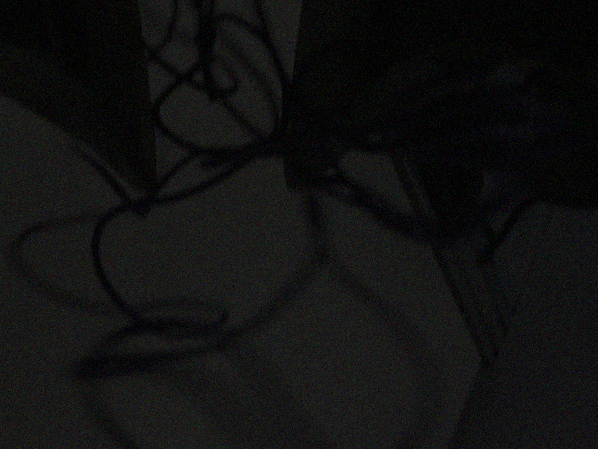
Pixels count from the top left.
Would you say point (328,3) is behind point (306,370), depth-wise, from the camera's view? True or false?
False.
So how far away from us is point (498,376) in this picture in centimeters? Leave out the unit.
65.0
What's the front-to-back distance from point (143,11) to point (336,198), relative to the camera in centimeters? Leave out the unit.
13.4
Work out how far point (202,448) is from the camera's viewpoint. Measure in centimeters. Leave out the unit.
30.0
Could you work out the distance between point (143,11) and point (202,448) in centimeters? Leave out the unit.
22.3
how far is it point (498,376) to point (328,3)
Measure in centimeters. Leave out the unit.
63.1
